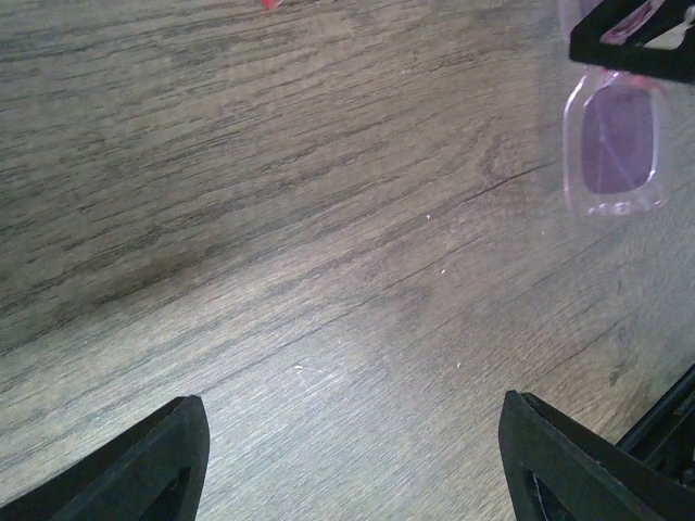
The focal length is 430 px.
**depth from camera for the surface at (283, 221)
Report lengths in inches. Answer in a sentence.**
It's roughly 6.7 inches from the lens.

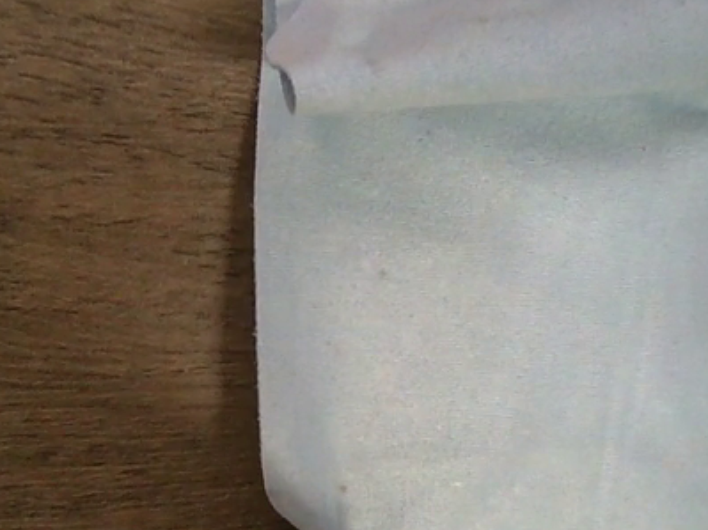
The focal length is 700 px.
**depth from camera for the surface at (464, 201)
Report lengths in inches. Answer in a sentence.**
It's roughly 3.8 inches from the lens.

